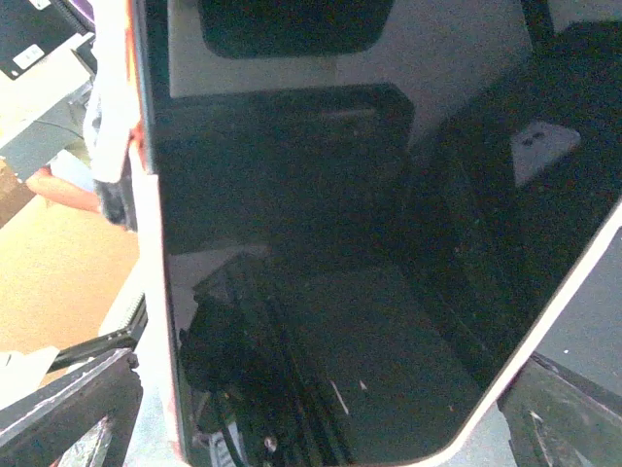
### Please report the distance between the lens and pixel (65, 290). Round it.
Around 1.27 m.

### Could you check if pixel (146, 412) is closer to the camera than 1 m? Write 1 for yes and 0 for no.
1

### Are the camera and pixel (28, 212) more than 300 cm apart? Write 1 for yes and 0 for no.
0

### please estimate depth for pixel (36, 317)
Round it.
Around 1.17 m.

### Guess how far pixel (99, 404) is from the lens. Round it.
Around 0.08 m.

